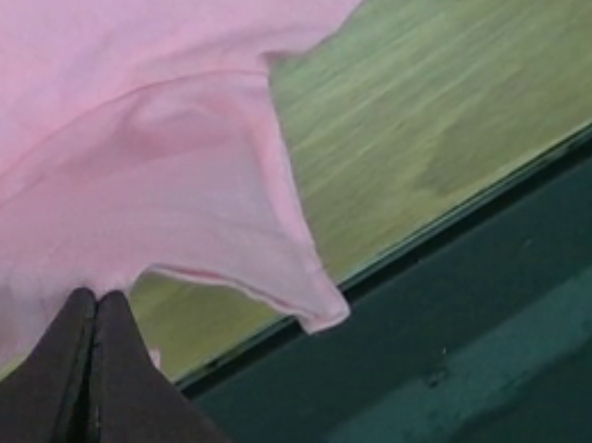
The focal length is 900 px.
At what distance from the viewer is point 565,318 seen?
1.163 feet

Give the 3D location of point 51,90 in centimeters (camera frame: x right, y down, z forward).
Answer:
(-7.4, -4.0, 26.4)

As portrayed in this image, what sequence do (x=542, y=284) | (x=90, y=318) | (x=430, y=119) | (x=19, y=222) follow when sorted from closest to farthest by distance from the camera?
(x=90, y=318)
(x=19, y=222)
(x=430, y=119)
(x=542, y=284)

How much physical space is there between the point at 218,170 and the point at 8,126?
2.57 inches

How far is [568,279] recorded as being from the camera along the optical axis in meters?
0.351

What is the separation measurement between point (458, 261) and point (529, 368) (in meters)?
0.054

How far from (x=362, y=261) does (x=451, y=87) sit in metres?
0.066

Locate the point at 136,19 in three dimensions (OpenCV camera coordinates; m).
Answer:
(-0.049, -0.062, 0.268)

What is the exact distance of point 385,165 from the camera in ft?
1.026

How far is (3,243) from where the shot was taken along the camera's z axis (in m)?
0.260

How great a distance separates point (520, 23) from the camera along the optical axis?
1.045 feet

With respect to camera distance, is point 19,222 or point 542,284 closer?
point 19,222

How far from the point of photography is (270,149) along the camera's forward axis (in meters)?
0.276

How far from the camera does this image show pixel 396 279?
0.326 m

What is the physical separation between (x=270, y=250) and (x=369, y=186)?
54 mm

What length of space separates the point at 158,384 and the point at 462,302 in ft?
0.814

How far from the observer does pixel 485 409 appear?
351 millimetres

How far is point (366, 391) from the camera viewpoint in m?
0.332

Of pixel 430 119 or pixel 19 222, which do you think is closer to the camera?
pixel 19 222

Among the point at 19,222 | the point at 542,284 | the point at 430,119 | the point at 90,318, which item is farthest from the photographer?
the point at 542,284

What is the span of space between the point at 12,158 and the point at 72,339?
0.163 meters

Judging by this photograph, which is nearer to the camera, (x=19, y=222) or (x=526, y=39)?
(x=19, y=222)

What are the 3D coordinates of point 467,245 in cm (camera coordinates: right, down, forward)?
(5.9, 0.8, 33.3)
